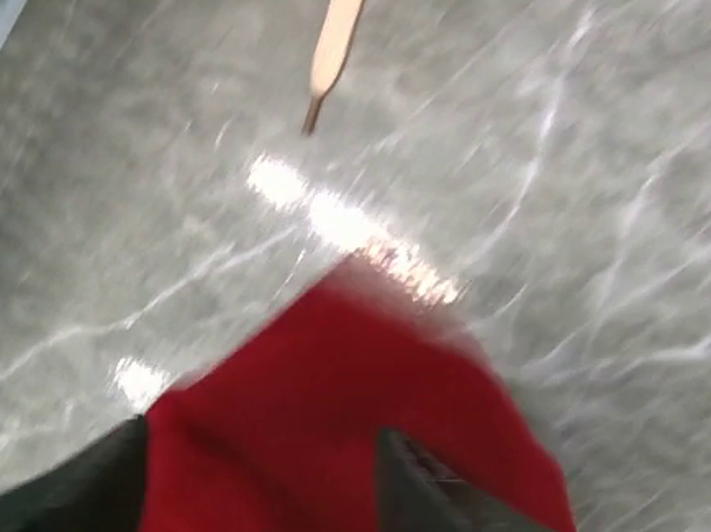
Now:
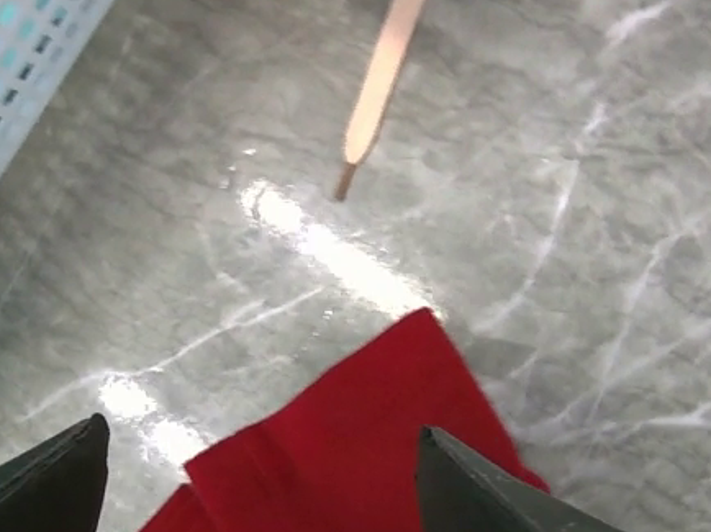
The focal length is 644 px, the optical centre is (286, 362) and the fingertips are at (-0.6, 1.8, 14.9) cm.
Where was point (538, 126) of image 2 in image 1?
[519, 40]
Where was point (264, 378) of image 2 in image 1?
[236, 328]
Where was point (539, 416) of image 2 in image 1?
[529, 356]
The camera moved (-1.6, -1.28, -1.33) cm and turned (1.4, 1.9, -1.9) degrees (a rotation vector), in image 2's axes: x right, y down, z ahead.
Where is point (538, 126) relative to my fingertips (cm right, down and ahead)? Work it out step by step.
In image 1: (519, 40)
Lens distortion: small
Without the rotation = (519, 40) rotated by (-1.4, -1.9, 1.9) degrees = (503, 70)
Shift in y = 70 - 126 = -56 px
Pixels from centre = 70 - 362 = -292 px
Depth = (focal length · move down - pixels from centre · move ahead) / shift = (644 · (-1.28) - (-292) · (-1.33)) / (-56) = (-824.32 - 388.36) / (-56) = -1212.68 / (-56) = 21.7 cm
Right of the camera = (x - centre x) · depth / focal length = (538 - 286) · 21.7 / 644 = 8.5 cm
Down from the camera = (y - centre y) · depth / focal length = (126 - 362) · 21.7 / 644 = -8.0 cm
From the fingertips = (right, down, depth) - fingertips = (8.5, -8.0, 21.7) - (-0.6, 1.8, 14.9) = (9.1, -9.8, 6.8) cm
If I closed now, would that point be between the fingertips? no
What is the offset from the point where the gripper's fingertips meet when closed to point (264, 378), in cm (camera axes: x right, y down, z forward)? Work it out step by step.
In image 1: (236, 328)
Lens distortion: small
Without the rotation = (236, 328) rotated by (-1.4, -1.9, 1.9) degrees = (215, 342)
Shift in x = 215 - 264 = -49 px
Pixels from centre = 215 - 286 = -71 px
Depth = (focal length · move right - pixels from centre · move ahead) / shift = (644 · (-1.6) - (-71) · (-1.33)) / (-49) = (-1030.4 - 94.43) / (-49) = -1124.83 / (-49) = 23.0 cm
Right of the camera = (x - centre x) · depth / focal length = (264 - 286) · 23.0 / 644 = -0.8 cm
Down from the camera = (y - centre y) · depth / focal length = (378 - 362) · 23.0 / 644 = 0.6 cm
From the fingertips = (right, down, depth) - fingertips = (-0.8, 0.6, 23.0) - (-0.6, 1.8, 14.9) = (-0.2, -1.2, 8.1) cm
If I closed now, would that point be between the fingertips? no
